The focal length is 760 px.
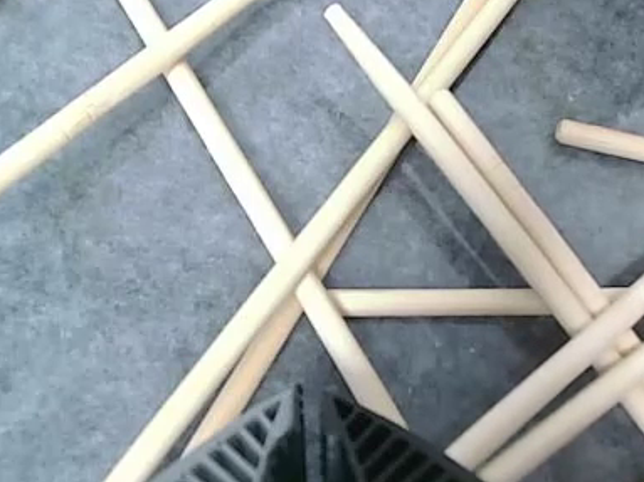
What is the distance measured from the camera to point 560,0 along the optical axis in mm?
183

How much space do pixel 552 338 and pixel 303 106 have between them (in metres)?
0.073

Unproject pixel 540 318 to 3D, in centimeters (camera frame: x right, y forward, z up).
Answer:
(4.6, 15.8, -1.6)

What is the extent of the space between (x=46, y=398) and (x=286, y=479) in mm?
57

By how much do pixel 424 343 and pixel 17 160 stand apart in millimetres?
86

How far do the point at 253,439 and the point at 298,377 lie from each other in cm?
3.8

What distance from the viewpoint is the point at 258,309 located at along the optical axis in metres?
0.144

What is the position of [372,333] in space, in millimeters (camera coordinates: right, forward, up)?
(10, 154, -19)

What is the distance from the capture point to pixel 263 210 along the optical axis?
15.2 centimetres

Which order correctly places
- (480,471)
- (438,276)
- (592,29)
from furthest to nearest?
(592,29)
(438,276)
(480,471)

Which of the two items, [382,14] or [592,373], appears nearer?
[592,373]

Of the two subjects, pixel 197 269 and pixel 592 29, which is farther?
pixel 592 29

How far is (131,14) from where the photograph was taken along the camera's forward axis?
0.166 m

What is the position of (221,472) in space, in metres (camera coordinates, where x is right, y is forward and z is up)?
(-0.014, 0.104, -0.032)

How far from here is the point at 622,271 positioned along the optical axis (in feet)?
0.533

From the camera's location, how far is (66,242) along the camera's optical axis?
15.5 cm

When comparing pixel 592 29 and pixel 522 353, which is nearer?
pixel 522 353

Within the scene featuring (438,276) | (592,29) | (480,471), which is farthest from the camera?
(592,29)

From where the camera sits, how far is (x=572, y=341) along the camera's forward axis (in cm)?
14.2

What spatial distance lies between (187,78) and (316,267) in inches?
1.89

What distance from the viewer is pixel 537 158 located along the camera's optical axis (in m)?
0.170

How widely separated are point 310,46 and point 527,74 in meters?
0.050

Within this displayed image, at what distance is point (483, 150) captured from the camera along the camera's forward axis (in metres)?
0.155
